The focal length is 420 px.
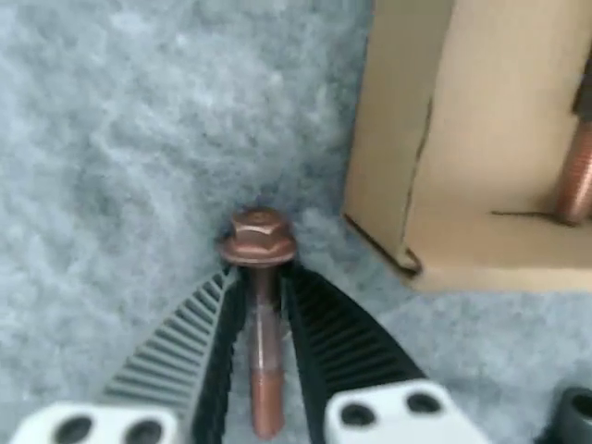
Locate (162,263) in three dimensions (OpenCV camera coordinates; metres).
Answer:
(-0.040, 0.012, 0.127)

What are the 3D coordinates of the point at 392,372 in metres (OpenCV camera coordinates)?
(0.019, 0.029, 0.083)

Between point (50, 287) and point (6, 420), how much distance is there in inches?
1.95

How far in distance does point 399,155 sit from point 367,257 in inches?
1.90

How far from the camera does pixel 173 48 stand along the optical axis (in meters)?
0.112

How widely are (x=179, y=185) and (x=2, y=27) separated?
59 mm

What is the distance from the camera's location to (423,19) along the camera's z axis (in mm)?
91

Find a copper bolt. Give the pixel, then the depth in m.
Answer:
[260, 323], 0.122 m

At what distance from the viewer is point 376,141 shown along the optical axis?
10.9cm

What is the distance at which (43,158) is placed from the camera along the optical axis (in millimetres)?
115

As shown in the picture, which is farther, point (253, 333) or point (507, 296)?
point (507, 296)

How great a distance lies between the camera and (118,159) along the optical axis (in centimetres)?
11.8

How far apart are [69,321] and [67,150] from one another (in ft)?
0.170

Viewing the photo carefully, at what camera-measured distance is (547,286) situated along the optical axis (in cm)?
9.6

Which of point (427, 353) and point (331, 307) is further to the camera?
point (427, 353)

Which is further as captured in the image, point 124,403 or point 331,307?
point 331,307

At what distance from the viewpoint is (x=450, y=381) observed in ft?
0.506

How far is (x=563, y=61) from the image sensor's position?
13.0cm
